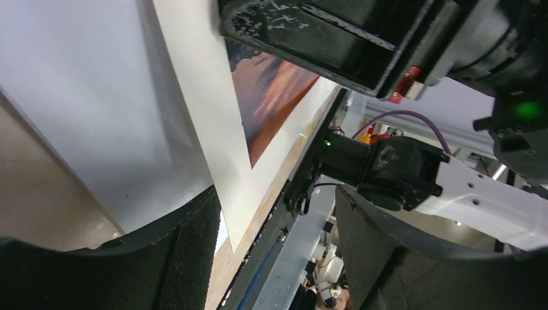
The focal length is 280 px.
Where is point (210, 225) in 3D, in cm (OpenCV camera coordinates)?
(-3.1, 3.2, 12.8)

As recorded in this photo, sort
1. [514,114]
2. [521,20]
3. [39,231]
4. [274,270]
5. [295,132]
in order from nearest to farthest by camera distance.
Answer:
[39,231]
[521,20]
[514,114]
[295,132]
[274,270]

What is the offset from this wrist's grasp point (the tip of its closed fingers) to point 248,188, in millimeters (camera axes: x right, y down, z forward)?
(-25, 8, 82)

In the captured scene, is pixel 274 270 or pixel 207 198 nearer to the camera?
pixel 207 198

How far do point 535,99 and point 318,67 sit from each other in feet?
0.503

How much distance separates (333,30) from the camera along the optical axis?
12.9 centimetres

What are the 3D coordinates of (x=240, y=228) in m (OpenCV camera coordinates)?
(-0.034, 0.065, 0.247)

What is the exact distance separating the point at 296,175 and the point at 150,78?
0.261 metres

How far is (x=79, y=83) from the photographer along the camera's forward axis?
8.4 cm

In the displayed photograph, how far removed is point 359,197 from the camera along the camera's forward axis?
0.122 m

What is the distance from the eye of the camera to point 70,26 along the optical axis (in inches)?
3.01

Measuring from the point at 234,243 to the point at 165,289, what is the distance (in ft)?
0.573

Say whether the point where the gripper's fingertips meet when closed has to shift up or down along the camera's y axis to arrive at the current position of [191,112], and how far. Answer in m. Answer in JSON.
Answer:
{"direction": "up", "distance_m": 0.040}

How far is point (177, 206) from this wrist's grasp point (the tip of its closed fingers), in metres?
0.055

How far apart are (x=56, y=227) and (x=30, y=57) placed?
0.188ft

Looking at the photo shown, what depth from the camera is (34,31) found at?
0.231ft

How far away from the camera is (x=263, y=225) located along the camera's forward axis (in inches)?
12.37

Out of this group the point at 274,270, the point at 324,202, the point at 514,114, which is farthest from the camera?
the point at 324,202

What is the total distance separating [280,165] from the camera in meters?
0.283

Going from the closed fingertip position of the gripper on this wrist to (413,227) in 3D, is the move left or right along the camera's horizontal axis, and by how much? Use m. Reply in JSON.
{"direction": "right", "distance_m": 0.042}

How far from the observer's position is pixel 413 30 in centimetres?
12.4

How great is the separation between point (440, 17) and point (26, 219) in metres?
0.173

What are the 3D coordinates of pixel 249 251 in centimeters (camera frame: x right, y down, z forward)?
(-3.1, 10.4, 30.1)

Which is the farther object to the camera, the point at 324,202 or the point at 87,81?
the point at 324,202

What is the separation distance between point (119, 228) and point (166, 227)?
0.047 meters

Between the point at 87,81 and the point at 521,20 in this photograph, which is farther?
the point at 521,20

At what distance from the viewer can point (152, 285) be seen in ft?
0.232
